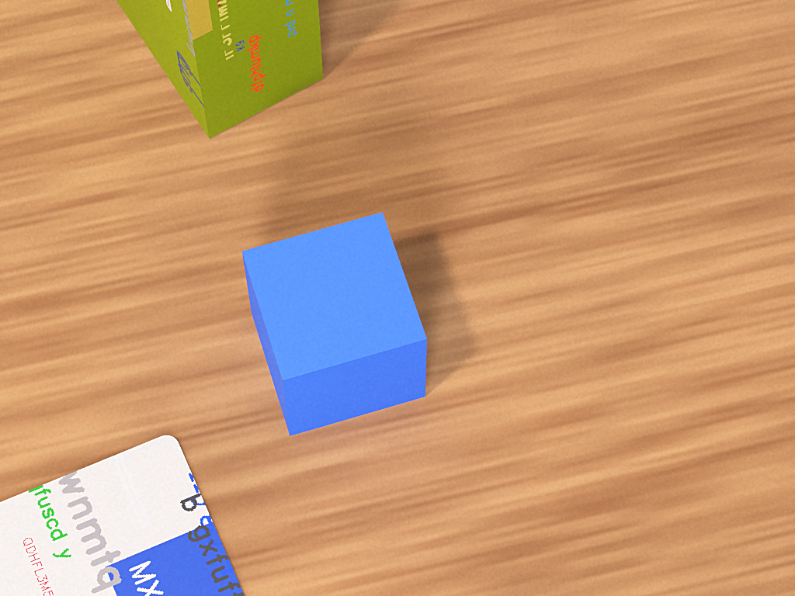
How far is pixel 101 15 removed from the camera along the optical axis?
55.0 centimetres

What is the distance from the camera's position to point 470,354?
0.507 meters

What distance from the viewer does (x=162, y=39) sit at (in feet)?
1.713

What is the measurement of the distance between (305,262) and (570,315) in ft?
0.244

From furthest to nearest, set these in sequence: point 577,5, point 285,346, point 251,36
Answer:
point 577,5 > point 251,36 > point 285,346

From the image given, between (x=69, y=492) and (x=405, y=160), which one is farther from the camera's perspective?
(x=405, y=160)

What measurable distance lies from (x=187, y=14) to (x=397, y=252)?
0.277 ft

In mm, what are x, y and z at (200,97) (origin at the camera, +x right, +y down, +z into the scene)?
(-50, -51, 516)

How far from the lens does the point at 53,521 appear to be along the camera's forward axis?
48.7 cm

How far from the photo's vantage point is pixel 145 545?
0.485m

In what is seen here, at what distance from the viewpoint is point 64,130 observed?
535 millimetres

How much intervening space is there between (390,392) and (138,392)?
0.064 meters

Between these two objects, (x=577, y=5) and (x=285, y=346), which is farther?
(x=577, y=5)

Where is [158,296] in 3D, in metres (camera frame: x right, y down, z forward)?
(-0.061, 0.000, 0.514)

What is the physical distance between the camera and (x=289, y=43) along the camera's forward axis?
0.516 m

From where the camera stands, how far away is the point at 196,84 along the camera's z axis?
0.512 m

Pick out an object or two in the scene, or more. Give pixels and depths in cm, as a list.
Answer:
- cube (336, 323): 47.2 cm
